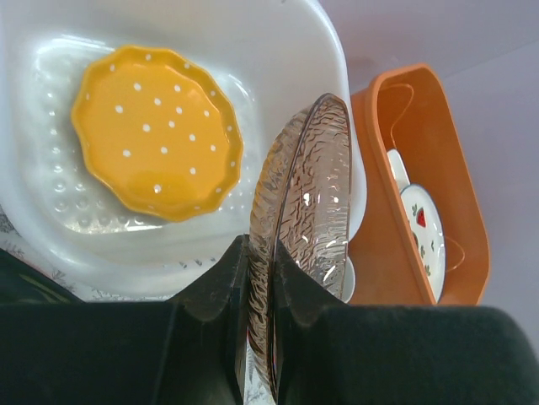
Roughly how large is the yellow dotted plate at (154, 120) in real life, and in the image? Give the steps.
Real size: about 19.1 cm
Edges: (131, 46), (184, 218)
Size in the image = sqrt((184 - 131)^2 + (218 - 46)^2) = 180 px
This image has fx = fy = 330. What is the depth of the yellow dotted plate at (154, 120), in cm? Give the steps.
Depth = focal length * real size / size in the image = 330 * 19.1 / 180 = 35.0 cm
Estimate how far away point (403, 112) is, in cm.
60.4
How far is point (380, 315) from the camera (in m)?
0.033
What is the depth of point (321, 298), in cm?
8.1
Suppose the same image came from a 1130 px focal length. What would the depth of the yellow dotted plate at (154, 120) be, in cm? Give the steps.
Depth = focal length * real size / size in the image = 1130 * 19.1 / 180 = 119.9 cm
